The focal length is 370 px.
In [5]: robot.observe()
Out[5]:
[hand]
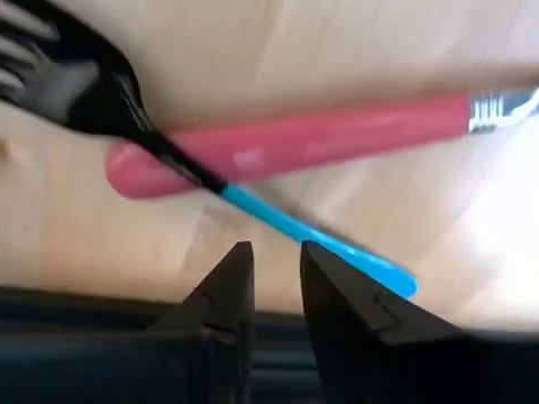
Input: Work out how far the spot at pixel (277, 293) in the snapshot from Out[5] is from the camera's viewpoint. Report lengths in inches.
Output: about 6 in
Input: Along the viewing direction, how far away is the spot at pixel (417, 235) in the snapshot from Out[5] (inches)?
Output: about 6 in
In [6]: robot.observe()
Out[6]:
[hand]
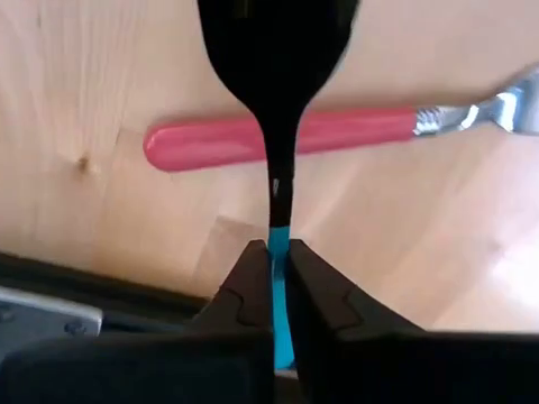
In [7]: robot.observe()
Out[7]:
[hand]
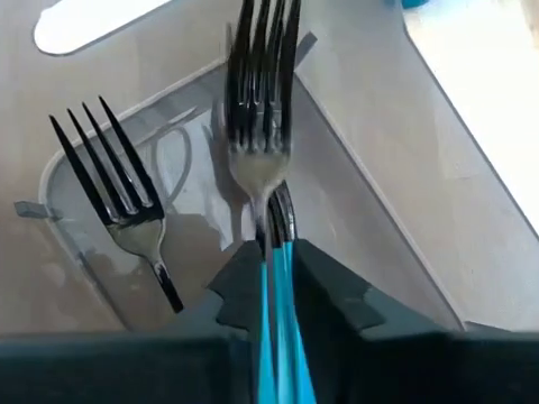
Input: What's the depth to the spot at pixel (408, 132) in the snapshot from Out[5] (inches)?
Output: about 4 in
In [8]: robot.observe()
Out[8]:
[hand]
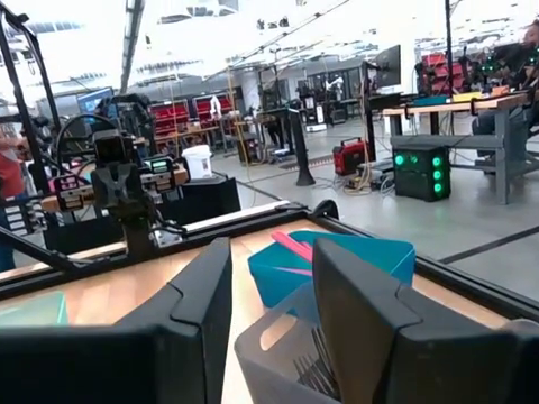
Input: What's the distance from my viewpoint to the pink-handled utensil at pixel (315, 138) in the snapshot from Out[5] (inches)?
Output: about 4 in
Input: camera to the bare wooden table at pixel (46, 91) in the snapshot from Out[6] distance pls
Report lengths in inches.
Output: about 5 in
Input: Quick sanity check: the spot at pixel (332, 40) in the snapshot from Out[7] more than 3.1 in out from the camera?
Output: yes
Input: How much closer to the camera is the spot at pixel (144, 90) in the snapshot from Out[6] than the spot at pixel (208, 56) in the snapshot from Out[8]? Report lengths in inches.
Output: 200 in
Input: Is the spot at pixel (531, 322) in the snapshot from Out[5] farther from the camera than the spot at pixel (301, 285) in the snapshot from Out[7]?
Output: yes
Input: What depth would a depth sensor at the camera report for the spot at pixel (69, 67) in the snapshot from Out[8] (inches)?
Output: about 179 in
